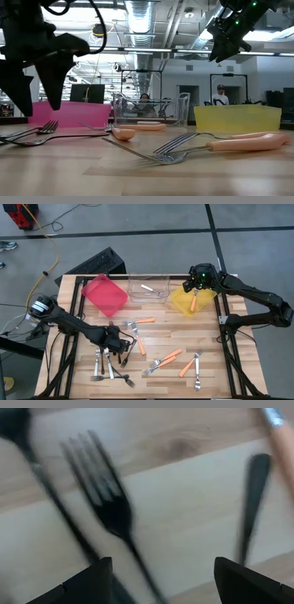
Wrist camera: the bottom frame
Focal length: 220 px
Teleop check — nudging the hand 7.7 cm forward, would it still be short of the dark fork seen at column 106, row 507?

No.

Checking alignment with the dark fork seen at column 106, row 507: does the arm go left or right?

left

